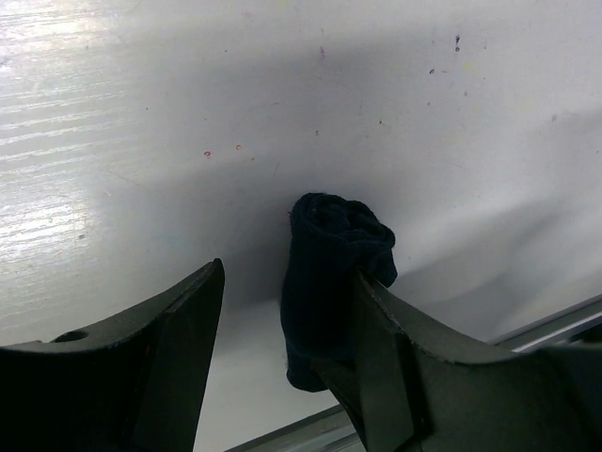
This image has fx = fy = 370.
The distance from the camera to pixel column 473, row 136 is 17.7cm.
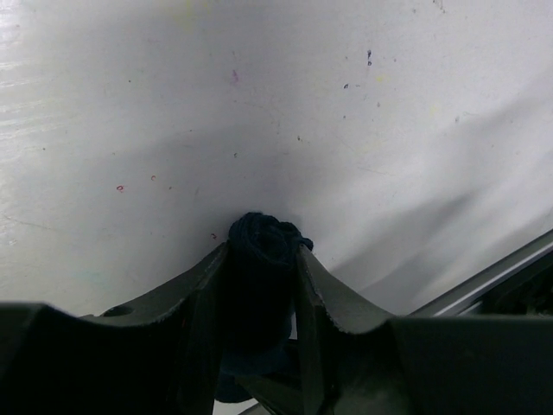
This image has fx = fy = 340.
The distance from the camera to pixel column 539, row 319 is 3.4cm.
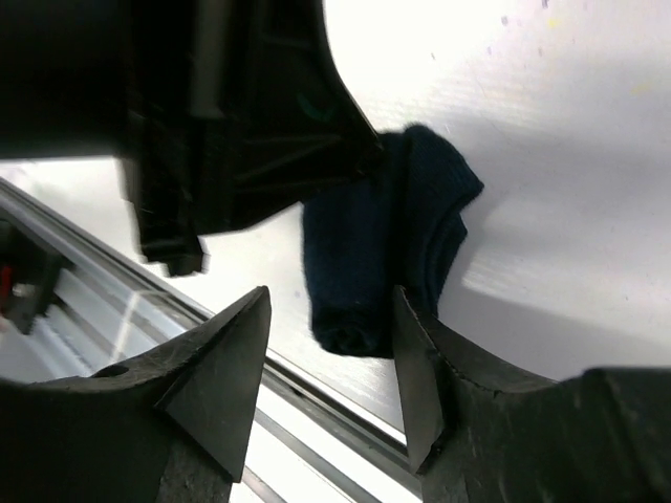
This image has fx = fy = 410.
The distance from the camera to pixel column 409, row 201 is 15.7cm.
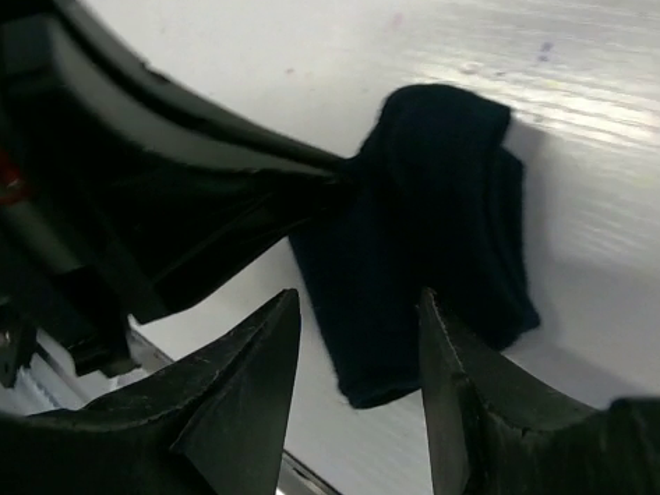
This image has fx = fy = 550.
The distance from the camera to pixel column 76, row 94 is 11.4cm.
